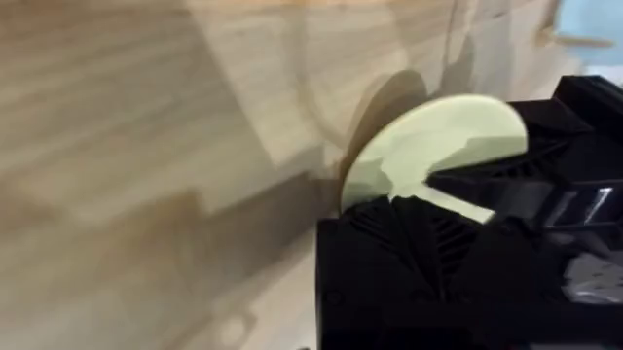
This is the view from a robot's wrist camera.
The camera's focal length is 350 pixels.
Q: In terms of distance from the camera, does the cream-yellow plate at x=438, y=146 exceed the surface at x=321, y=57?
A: Yes
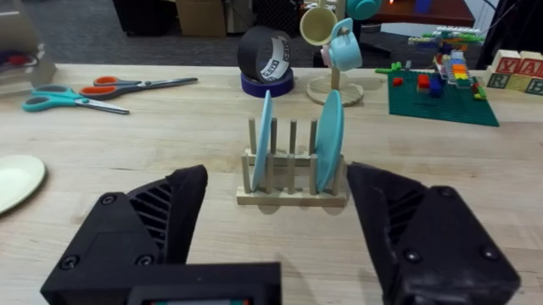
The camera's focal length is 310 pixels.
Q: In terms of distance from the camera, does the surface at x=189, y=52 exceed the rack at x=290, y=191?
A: Yes
